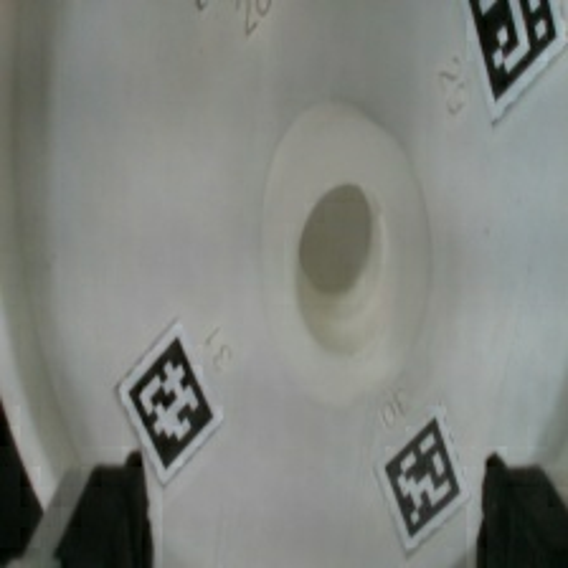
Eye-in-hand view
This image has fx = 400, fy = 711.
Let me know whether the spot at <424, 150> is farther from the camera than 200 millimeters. no
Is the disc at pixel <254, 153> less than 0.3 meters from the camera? yes
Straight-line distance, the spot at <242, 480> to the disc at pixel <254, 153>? 6 centimeters
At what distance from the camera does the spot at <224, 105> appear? 12 centimeters
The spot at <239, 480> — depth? 14 centimeters
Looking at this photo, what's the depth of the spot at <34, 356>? 12 centimeters
